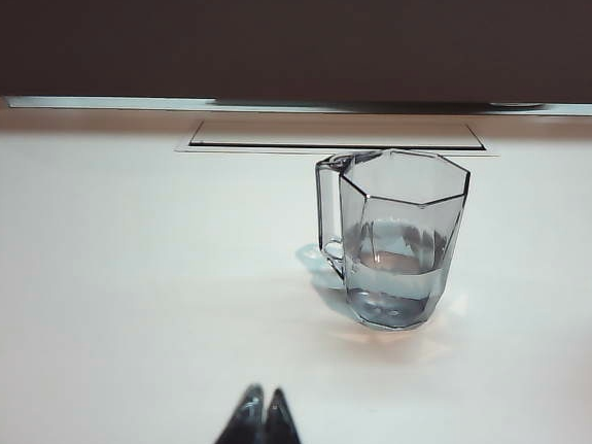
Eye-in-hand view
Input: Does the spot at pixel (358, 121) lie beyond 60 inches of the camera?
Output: No
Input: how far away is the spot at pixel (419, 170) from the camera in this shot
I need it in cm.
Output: About 33.1 centimetres.
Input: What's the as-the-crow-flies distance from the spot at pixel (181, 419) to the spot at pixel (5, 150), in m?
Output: approx 0.510 metres
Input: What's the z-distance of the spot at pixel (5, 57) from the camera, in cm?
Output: Approximately 74.0 centimetres.
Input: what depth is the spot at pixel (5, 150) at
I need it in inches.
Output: About 24.4 inches from the camera.
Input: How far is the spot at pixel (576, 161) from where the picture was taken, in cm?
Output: Roughly 57.3 centimetres.
